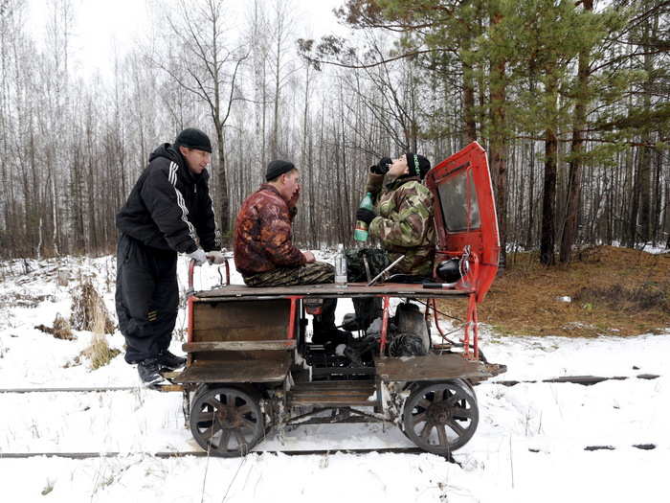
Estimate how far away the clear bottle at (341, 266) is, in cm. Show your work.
Edge pixels: (340, 243), (341, 284)
Physical size ≈ 37.6 cm
Size in the image = √((341 − 340)² + (284 − 243)²) = 41 px
Focal length ≈ 400 px
Distance = focal length × physical size / size in the image = 400 × 37.6 / 41 = 366.8 cm
